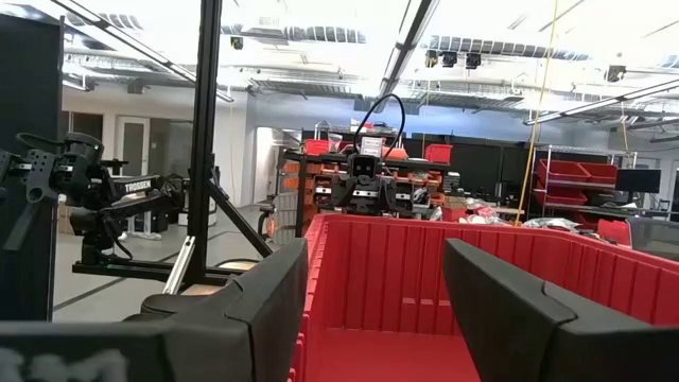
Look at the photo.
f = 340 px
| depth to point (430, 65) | 4362 mm. |
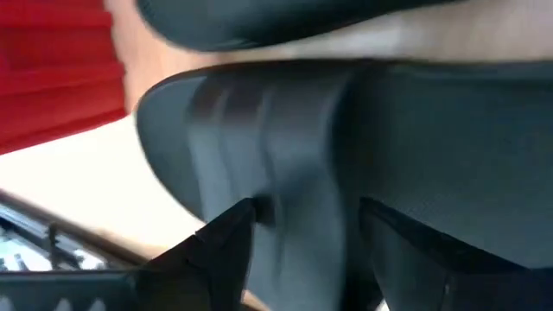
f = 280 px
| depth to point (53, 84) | 165 mm. |
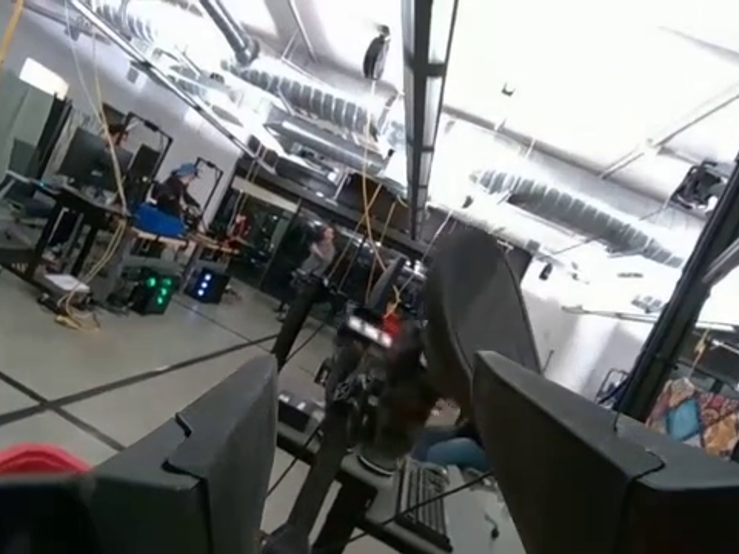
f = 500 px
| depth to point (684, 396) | 3857 mm. |
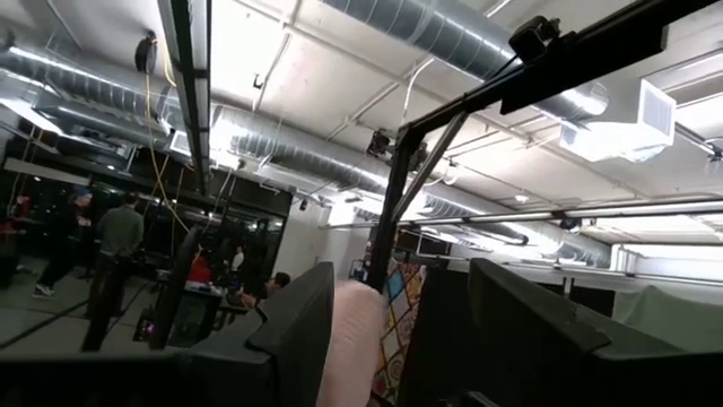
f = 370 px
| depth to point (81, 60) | 3714 mm. |
